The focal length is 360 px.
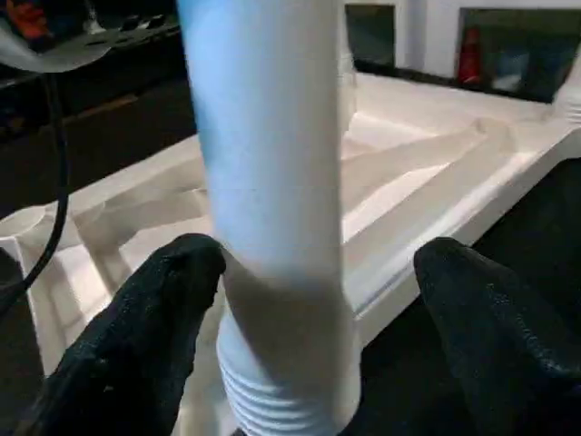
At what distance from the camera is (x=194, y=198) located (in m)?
0.418

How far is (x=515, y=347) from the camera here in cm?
7.0

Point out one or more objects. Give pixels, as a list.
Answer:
- leg (271,227)
